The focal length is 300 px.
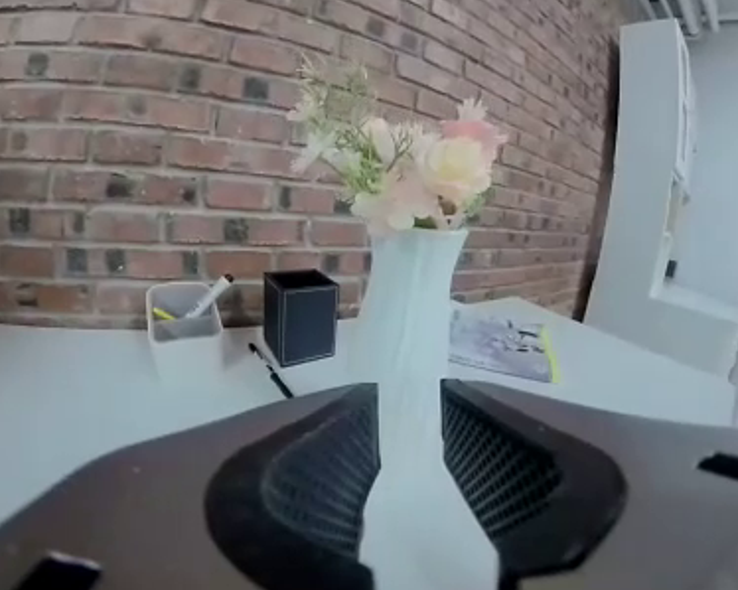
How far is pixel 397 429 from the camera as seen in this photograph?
0.244m

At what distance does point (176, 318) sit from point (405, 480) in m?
0.348

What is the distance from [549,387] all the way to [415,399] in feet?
1.005

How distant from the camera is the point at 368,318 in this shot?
0.234 meters

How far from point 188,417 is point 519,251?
0.883 m

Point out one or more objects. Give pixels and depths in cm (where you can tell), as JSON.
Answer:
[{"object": "pen", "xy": [265, 368], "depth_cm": 42.5}, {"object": "white vase", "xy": [407, 293], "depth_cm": 21.0}, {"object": "clear cup", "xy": [180, 310]}, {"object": "black box", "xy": [300, 316], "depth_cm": 41.5}, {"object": "brick wall", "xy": [162, 18], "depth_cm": 28.5}]

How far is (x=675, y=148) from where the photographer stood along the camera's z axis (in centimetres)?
66.0

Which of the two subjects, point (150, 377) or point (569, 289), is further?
point (569, 289)

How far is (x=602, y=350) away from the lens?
521mm

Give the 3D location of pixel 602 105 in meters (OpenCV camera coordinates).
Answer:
(0.965, -0.743, 0.840)

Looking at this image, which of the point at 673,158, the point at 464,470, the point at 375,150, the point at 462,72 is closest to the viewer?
the point at 464,470

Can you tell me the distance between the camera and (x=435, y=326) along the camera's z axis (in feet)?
0.733

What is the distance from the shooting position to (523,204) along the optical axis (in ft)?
2.541

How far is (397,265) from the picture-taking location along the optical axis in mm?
204

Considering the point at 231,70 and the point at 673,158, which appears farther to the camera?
the point at 673,158

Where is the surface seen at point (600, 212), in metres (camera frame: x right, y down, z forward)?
(1.025, -0.327, 1.053)

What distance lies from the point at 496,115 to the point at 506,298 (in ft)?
1.673

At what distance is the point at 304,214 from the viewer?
1.675 ft
